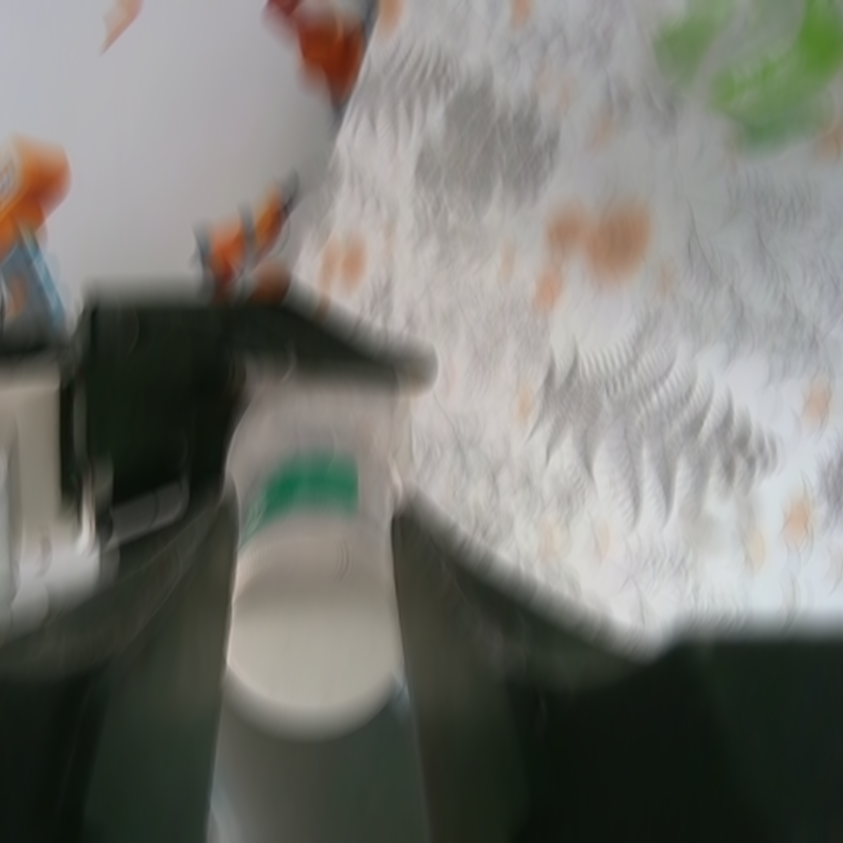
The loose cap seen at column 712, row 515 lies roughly 12.4 inches from the fingertips.
